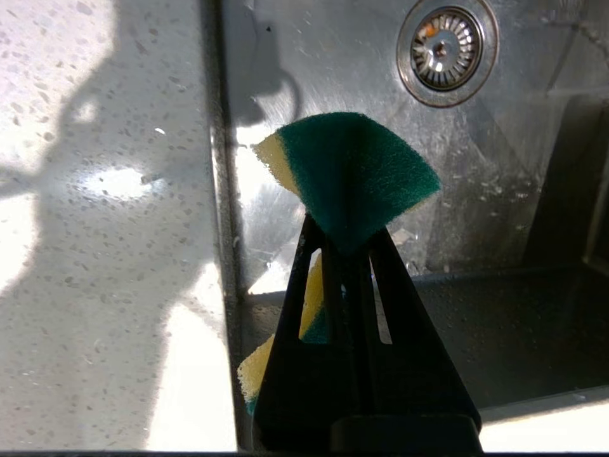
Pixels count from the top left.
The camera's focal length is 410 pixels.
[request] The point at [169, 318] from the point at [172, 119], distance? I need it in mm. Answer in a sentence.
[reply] As the crow flies, the point at [169, 318] to the point at [172, 119] is 107mm.
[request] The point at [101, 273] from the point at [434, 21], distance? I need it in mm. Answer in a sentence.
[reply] As the crow flies, the point at [101, 273] to the point at [434, 21] is 408mm.
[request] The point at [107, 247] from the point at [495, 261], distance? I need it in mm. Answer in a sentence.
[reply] As the crow flies, the point at [107, 247] to the point at [495, 261] is 474mm.
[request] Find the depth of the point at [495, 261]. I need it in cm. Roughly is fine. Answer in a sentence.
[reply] The point at [495, 261] is at a depth of 53cm.
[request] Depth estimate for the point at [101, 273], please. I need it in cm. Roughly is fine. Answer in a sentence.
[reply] The point at [101, 273] sits 21cm from the camera.
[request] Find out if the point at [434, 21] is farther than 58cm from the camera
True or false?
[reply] false
